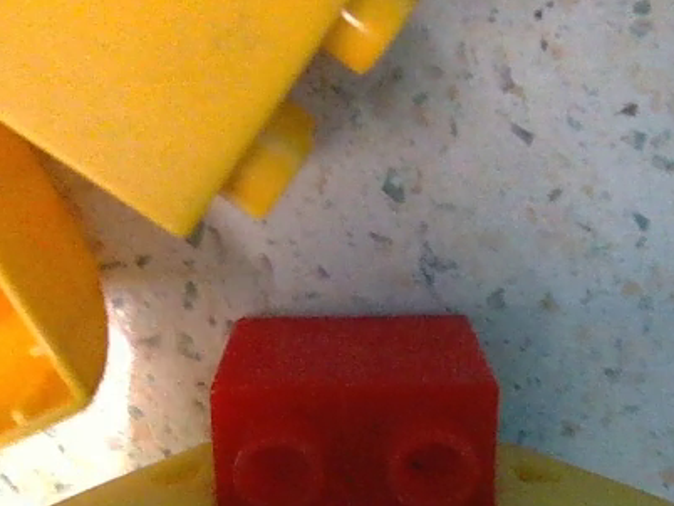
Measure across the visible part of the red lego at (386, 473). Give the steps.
Actual size ≈ 3.0 cm
Edge pixels: (217, 473), (493, 473)
Size in pixels = 493 - 217 = 276 px
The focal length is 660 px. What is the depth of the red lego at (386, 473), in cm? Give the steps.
Distance from the camera = focal length × actual size / size in pixels = 660 × 3.0 / 276 = 7.2 cm
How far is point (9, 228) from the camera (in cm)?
6.6
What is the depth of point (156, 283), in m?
0.087
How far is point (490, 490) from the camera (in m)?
0.072
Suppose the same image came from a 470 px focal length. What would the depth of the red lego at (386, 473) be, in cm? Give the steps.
Distance from the camera = focal length × actual size / size in pixels = 470 × 3.0 / 276 = 5.1 cm
